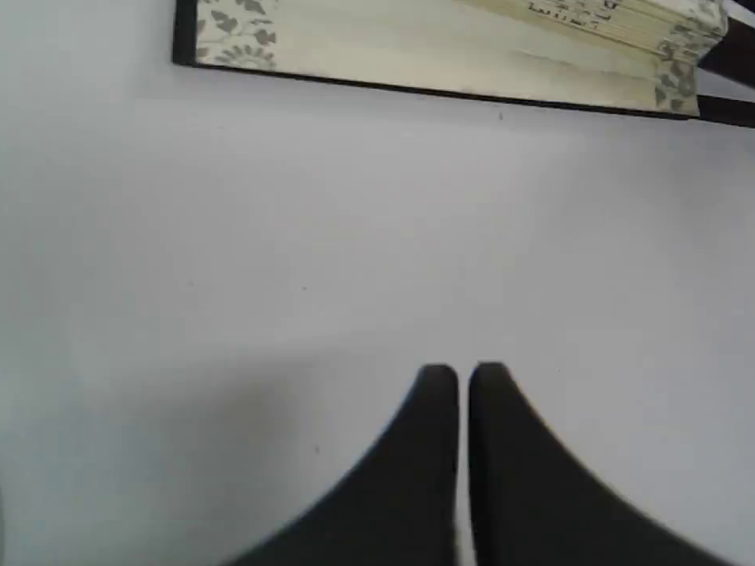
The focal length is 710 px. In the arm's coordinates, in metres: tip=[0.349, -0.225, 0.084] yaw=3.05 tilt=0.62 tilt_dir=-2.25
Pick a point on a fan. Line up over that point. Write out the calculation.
Fan: pixel (449, 56)
Going straight down, the gripper lands at: (331, 392)
Error right in the image ≈ 0.040 m
Error up in the image ≈ 0.115 m
Image right, in the arm's axes = (cos(yaw), sin(yaw)) = (cos(3.05), sin(3.05)) = (-0.996, 0.091)
Image up, in the arm's axes = (-sin(yaw), cos(yaw)) = (-0.091, -0.996)
Move = error right × image right + error up × image up = 0.040 × (-0.996, 0.091) + 0.115 × (-0.091, -0.996) = (-0.050, -0.111) m
Goal = tip + move = (0.349, -0.225) + (-0.050, -0.111) = (0.299, -0.336) m
Length of the move = √((-0.050)² + (-0.111)²) = 0.122 m
Already lined up (within 0.02 m)? 0.122 ≥ 0.02, so no
